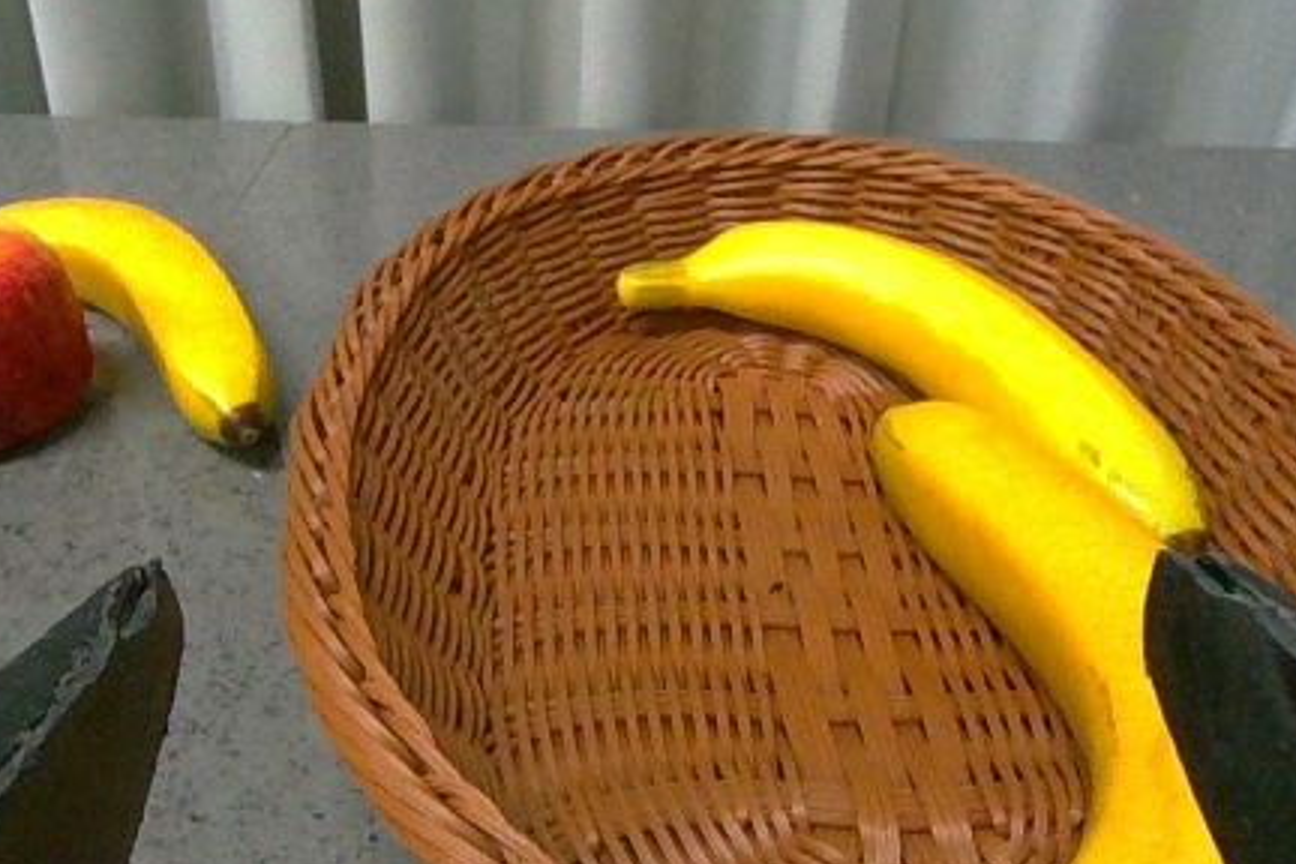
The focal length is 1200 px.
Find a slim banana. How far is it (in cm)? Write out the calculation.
Pixel: (931, 319)
Edges: (706, 246), (1178, 448)
Apparent size = sqrt((1178 - 706)^2 + (448 - 246)^2) = 513 px
Real size ≈ 15.7 cm
Distance = focal length * real size / apparent size = 1200 * 15.7 / 513 = 36.7 cm
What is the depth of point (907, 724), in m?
0.270
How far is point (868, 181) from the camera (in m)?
0.415
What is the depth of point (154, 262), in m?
0.411
